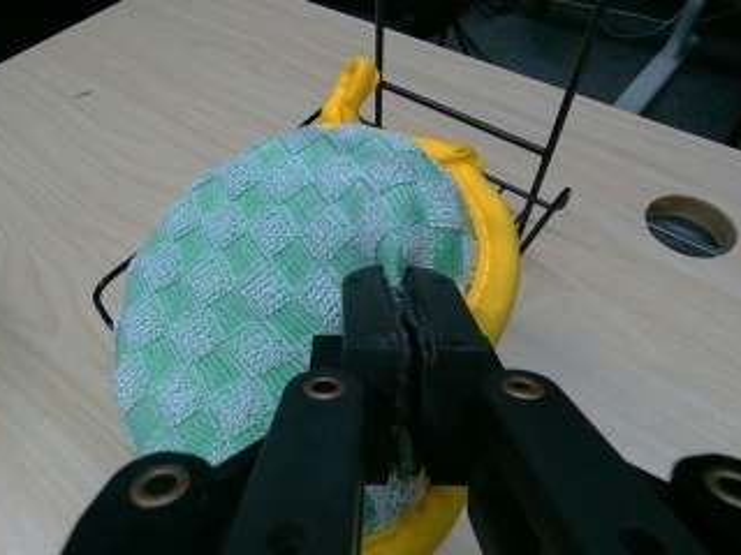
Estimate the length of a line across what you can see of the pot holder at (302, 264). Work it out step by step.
True span ≈ 11.9 cm
Opposite edges: (117, 335), (482, 176)
Apparent span = √((482 − 117)² + (335 − 176)²) = 398 px
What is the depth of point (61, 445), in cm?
24.5
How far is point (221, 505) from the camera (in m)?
0.062
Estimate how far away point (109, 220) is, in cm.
33.1
